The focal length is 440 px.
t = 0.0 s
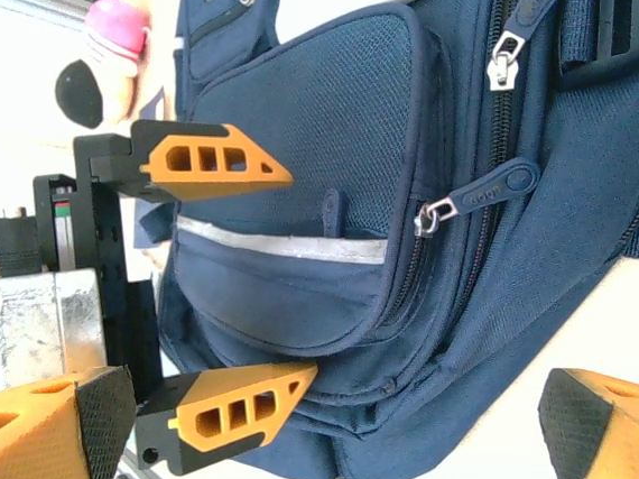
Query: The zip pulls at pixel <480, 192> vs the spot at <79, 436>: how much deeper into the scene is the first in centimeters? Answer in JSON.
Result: {"value_cm": 6.5}
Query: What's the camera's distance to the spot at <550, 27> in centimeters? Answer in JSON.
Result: {"value_cm": 14.1}
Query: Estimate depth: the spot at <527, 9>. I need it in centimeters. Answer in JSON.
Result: {"value_cm": 14.0}
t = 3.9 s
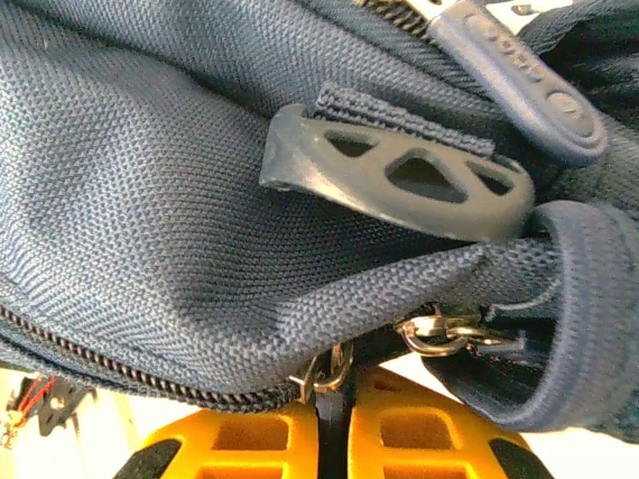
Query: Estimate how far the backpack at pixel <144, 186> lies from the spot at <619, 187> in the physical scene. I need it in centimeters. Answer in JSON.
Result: {"value_cm": 7.4}
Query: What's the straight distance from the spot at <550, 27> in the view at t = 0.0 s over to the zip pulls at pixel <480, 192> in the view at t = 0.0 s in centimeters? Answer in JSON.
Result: {"value_cm": 6.0}
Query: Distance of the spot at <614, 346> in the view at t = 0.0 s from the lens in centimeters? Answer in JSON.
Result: {"value_cm": 15.4}
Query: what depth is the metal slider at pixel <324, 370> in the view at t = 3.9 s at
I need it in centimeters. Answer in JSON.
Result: {"value_cm": 7.3}
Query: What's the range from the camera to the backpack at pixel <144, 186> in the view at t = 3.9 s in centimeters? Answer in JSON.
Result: {"value_cm": 5.9}
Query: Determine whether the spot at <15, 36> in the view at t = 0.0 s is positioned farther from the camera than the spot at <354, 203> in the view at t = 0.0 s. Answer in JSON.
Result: {"value": true}
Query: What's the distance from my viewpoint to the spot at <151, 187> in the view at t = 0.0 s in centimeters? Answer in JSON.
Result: {"value_cm": 16.3}
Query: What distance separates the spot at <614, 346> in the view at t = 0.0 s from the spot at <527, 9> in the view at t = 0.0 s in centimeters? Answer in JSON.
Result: {"value_cm": 12.2}
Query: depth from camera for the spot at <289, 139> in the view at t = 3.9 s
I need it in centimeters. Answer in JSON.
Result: {"value_cm": 6.1}
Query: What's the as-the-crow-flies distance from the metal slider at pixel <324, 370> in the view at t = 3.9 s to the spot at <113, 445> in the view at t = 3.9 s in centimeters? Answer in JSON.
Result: {"value_cm": 37.7}
